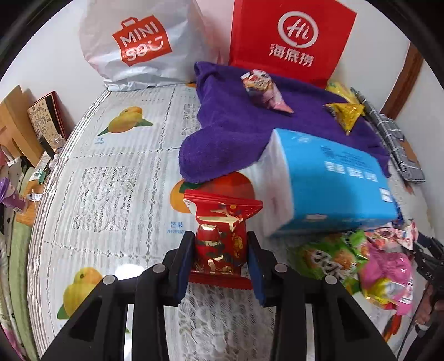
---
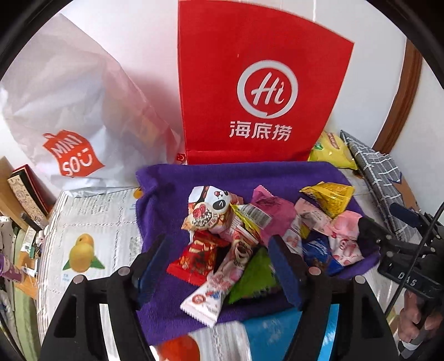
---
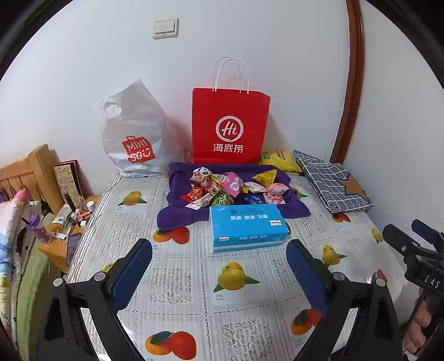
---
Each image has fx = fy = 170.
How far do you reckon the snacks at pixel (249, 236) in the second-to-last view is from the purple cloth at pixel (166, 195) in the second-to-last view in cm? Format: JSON {"estimate_cm": 12.6}
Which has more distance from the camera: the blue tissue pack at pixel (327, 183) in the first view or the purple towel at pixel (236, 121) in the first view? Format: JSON {"estimate": "purple towel"}
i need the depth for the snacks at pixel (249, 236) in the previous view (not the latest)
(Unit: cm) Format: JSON {"estimate_cm": 18.2}
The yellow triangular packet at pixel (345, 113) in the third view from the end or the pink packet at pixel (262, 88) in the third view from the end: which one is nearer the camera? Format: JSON {"estimate": "pink packet"}
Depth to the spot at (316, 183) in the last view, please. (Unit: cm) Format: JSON {"estimate_cm": 50.7}
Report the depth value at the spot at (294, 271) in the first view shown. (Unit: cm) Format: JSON {"estimate_cm": 7.2}
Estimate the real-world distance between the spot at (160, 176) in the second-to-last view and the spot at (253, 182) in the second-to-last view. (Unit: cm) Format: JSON {"estimate_cm": 14.9}
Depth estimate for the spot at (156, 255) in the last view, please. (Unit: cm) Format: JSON {"estimate_cm": 31.8}
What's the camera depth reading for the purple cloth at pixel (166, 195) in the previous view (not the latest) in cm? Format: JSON {"estimate_cm": 23.1}
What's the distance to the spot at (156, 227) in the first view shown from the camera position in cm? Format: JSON {"estimate_cm": 14.2}
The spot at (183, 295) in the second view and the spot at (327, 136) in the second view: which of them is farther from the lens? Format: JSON {"estimate": "spot at (327, 136) in the second view"}
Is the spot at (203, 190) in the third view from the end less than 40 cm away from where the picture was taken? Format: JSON {"estimate": true}
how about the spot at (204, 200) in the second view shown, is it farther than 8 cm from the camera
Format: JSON {"estimate": true}
